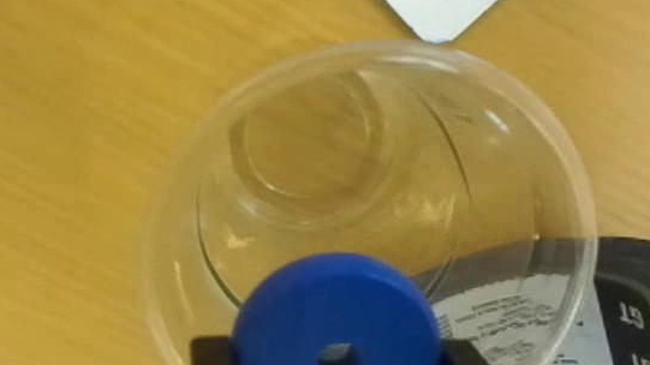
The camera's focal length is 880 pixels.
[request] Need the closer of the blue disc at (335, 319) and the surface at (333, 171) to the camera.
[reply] blue disc at (335, 319)
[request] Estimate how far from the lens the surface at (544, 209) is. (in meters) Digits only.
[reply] 0.293
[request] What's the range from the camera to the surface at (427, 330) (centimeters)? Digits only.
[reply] 16.5
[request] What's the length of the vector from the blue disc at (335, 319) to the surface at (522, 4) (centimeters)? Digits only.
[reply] 15.8
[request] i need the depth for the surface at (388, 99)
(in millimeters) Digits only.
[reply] 286
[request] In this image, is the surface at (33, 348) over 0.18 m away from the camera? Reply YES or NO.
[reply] YES
